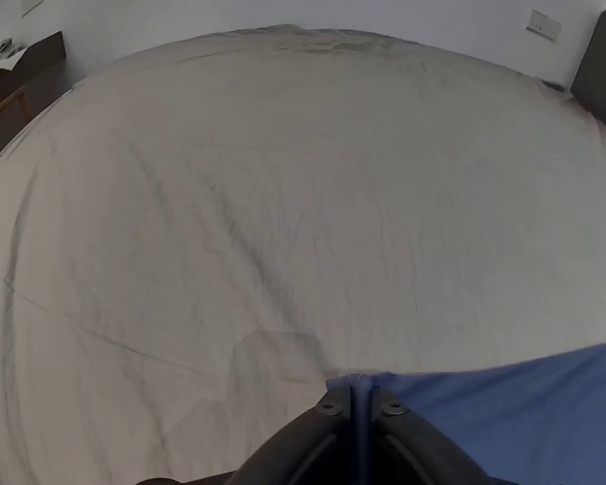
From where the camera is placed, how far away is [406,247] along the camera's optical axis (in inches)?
7.78

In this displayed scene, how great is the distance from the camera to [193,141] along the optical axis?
306 mm

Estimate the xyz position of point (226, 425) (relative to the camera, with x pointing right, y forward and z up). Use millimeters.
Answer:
(-45, 126, -93)

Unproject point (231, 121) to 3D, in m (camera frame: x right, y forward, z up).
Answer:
(-0.093, 0.334, 0.150)

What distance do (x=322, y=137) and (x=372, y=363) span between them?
24.3cm

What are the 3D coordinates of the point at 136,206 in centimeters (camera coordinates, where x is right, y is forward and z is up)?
(-15.5, 23.8, 3.4)

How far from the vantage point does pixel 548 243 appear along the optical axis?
197 millimetres

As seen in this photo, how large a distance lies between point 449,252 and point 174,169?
0.27m

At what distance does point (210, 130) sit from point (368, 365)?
31.0cm

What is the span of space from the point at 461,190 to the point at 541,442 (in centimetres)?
22.7

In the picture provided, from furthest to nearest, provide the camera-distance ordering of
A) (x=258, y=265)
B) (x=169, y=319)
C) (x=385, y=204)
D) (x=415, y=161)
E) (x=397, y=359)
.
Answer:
(x=415, y=161) → (x=385, y=204) → (x=258, y=265) → (x=169, y=319) → (x=397, y=359)

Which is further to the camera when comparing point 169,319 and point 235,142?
point 235,142

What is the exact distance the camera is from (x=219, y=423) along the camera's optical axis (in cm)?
12.6

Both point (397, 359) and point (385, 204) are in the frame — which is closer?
point (397, 359)

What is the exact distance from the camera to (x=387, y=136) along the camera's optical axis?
0.31 metres

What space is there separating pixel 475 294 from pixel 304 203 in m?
0.15

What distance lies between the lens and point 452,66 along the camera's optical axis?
613 mm

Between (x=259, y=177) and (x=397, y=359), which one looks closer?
(x=397, y=359)

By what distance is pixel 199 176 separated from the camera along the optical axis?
0.26m

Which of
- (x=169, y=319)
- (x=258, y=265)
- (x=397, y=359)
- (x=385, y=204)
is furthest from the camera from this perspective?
(x=385, y=204)

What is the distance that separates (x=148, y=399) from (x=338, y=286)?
0.14 meters

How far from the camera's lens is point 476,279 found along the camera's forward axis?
6.94 inches

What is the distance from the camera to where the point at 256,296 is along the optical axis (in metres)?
0.18
